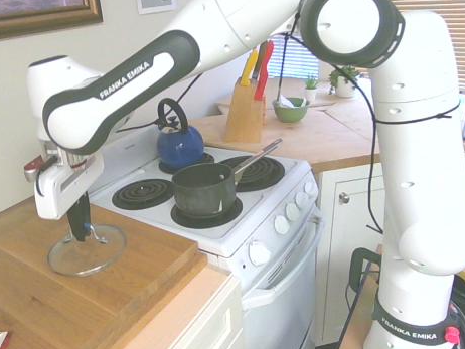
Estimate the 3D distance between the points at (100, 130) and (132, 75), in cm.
9.3
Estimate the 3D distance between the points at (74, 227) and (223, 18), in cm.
49.1
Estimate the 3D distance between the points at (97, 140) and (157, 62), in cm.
14.5
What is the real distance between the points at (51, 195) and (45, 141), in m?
0.099
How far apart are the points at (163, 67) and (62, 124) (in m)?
0.165
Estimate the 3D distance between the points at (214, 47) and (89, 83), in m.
0.215
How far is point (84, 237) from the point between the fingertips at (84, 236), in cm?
1.3
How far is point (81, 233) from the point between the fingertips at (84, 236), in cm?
2.0
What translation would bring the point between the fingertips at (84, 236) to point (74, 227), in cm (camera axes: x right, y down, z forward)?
-1.1, -2.2, -2.4
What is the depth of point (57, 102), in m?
0.579
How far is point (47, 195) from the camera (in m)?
0.671
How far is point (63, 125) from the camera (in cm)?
57.6
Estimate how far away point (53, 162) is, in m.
0.694
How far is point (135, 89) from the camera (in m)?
0.561
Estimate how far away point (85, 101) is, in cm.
56.9
